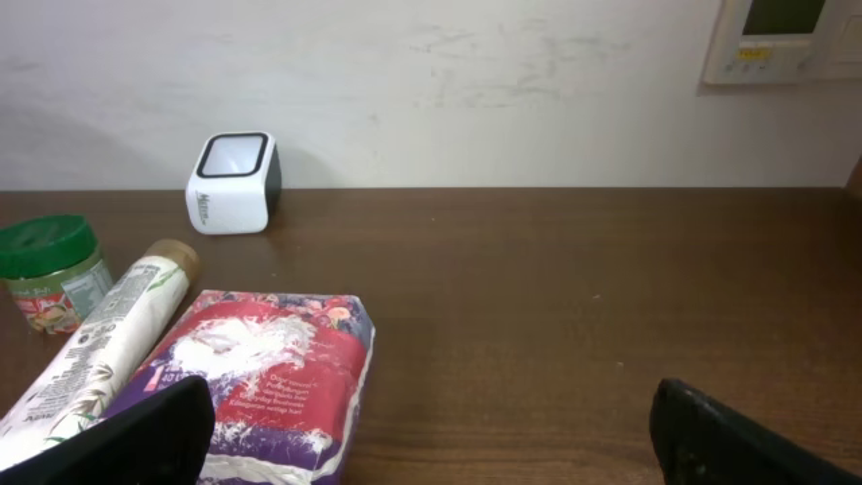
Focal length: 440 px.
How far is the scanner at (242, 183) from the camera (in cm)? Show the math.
True size ≈ 10.4 cm
Endpoints: (187, 183), (280, 183)
Size in the image = 280 - 187 = 93 px
Distance = focal length × true size / size in the image = 440 × 10.4 / 93 = 49.2 cm
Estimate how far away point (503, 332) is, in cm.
36.3
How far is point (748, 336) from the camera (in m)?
0.35
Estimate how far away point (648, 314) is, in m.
0.38
